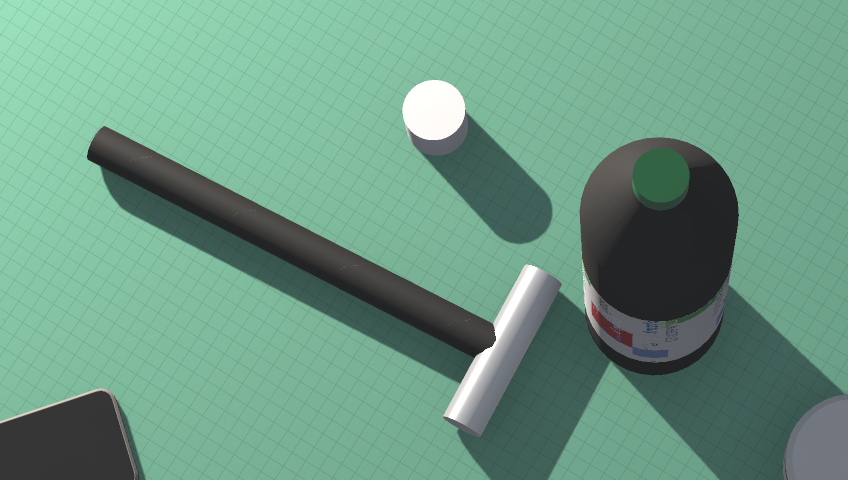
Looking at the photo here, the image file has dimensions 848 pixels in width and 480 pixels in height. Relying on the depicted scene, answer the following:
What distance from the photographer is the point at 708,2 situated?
1.810 meters

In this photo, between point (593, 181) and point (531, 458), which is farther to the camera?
point (531, 458)

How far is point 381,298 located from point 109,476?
205 millimetres

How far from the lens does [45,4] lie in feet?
6.042

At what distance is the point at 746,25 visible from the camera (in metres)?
1.805

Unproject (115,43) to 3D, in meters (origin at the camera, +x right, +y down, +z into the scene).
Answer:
(-0.204, -0.130, 1.831)

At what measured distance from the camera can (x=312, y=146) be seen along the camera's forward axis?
5.920 feet

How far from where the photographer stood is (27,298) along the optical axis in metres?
1.792

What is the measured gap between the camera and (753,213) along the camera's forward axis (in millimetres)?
1773

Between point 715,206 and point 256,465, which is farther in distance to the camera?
point 256,465

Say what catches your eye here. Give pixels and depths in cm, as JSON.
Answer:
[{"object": "cylinder", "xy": [435, 117], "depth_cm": 176.6}]

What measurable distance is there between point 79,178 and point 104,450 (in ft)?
0.601

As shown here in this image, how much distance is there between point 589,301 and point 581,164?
148 mm

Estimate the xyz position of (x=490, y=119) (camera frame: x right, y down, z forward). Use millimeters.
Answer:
(43, -78, 1801)

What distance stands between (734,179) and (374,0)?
0.868 ft

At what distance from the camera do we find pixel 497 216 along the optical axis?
178.4 cm

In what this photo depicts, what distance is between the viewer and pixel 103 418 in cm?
176.1
